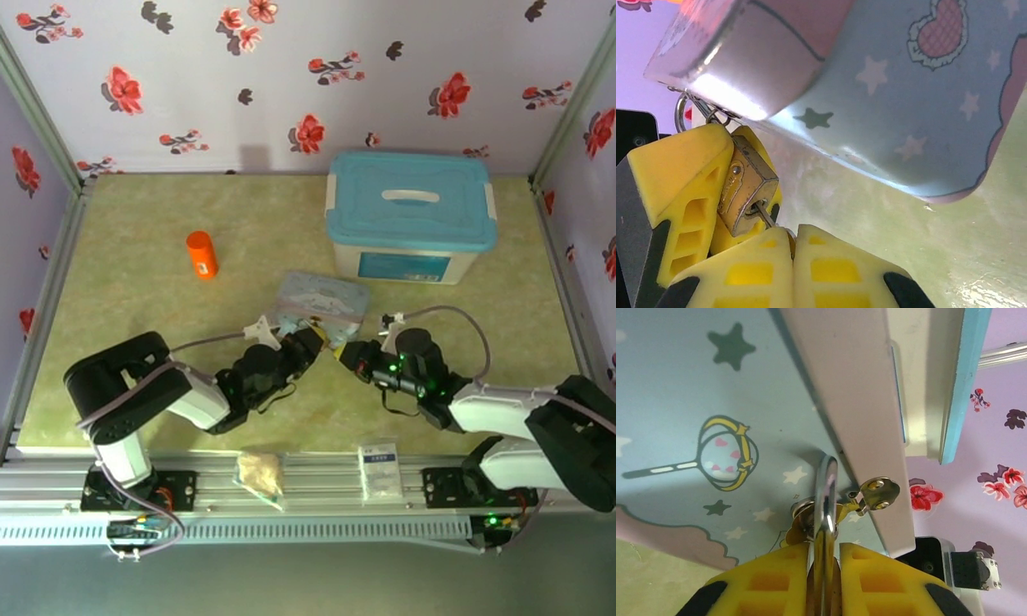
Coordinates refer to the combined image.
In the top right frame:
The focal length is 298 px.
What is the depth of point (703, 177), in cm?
10.4
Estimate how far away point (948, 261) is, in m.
0.128
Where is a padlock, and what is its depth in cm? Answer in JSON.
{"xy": [741, 186], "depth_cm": 10.7}
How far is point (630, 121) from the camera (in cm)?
18.2
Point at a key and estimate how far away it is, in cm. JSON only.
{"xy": [762, 209], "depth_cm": 11.3}
